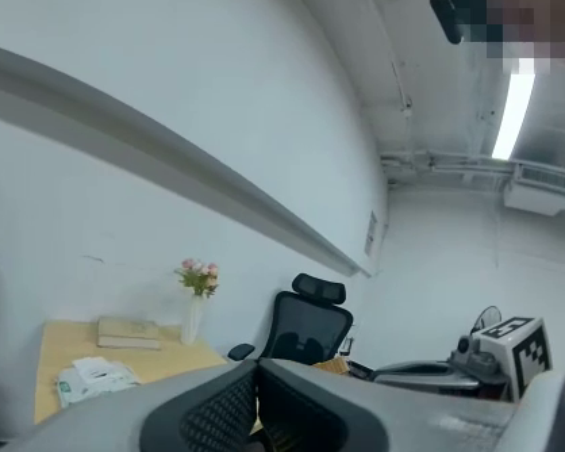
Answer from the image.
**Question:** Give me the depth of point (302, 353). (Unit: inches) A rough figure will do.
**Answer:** Its depth is about 48 in.

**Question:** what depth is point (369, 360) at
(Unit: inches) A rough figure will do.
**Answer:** Around 117 in.

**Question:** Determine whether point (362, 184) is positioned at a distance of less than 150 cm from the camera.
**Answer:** no

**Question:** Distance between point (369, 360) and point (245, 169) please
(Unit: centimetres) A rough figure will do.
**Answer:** Close to 371 cm.

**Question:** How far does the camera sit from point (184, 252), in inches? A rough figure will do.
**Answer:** Roughly 34 in.

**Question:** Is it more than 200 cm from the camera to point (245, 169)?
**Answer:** no

